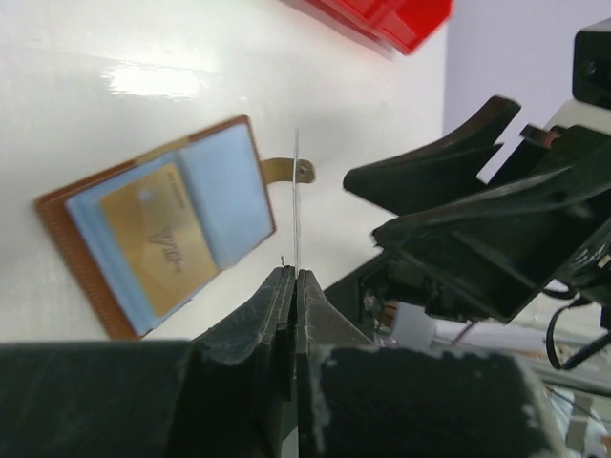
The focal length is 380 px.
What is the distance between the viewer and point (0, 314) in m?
0.175

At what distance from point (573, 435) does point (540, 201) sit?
2.789 ft

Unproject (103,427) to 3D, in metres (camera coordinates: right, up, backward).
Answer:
(-0.016, -0.015, -0.029)

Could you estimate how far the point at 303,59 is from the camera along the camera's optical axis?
0.342 m

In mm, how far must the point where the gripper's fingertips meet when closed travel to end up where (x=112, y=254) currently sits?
122

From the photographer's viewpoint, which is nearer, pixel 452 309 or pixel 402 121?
pixel 452 309

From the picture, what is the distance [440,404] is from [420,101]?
640 millimetres

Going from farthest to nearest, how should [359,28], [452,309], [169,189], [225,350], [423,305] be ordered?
[423,305]
[452,309]
[359,28]
[169,189]
[225,350]

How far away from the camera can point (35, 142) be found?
0.586ft

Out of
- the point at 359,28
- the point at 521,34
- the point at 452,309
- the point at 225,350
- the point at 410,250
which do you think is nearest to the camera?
the point at 225,350

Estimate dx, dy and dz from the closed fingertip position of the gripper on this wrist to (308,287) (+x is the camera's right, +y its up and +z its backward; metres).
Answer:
(0.004, -0.001, 0.035)

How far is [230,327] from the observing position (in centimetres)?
8.5

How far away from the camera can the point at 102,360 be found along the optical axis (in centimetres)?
3.3

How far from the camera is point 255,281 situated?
1.061ft

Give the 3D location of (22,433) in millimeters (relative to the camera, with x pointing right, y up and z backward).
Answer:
(-23, -16, -30)

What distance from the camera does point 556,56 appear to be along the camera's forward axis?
627 millimetres

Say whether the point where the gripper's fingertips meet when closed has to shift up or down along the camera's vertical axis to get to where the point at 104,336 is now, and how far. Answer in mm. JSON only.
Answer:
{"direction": "down", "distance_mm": 45}

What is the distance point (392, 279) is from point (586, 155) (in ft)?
1.244

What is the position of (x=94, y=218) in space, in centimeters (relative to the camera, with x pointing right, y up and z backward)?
(-11.5, 0.7, -19.8)

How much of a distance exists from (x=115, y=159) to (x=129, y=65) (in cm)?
5.5

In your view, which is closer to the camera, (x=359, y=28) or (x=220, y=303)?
(x=220, y=303)

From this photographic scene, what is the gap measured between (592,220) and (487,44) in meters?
0.640

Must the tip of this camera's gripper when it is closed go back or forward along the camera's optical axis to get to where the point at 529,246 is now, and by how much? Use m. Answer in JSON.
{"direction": "forward", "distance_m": 0.032}

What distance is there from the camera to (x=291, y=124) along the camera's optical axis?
339 mm

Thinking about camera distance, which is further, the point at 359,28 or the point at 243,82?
the point at 359,28

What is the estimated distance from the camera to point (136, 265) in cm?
22.1

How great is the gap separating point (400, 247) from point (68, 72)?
0.616 feet
